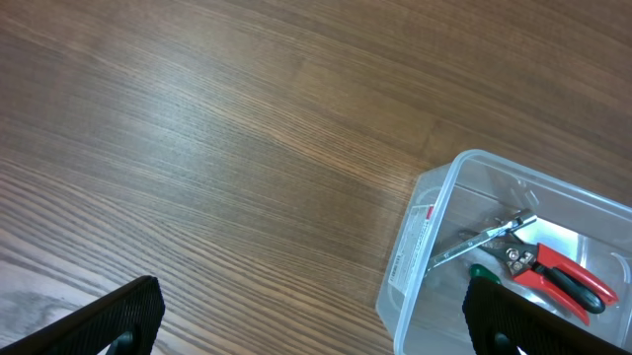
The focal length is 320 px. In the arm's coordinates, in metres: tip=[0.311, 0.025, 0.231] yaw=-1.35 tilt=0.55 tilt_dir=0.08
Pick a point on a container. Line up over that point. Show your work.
Container: pixel (475, 190)
Going straight down, the gripper lands at: (295, 231)
Gap right in the picture ≈ 0.201 m
Gap up in the picture ≈ 0.046 m
Picture right, in the arm's axes = (cos(yaw), sin(yaw)) = (cos(-1.35), sin(-1.35)) = (0.219, -0.976)
Picture up, in the arm's axes = (-sin(yaw), cos(yaw)) = (0.976, 0.219)
Move = gap right × picture right + gap up × picture up = 0.201 × (0.219, -0.976) + 0.046 × (0.976, 0.219) = (0.089, -0.186) m
Target = tip + move = (0.311, 0.025) + (0.089, -0.186) = (0.400, -0.161) m
Distance to move = √(0.089² + (-0.186)²) = 0.206 m
Lined up before moving (within 0.02 m)? 0.206 ≥ 0.02, so no
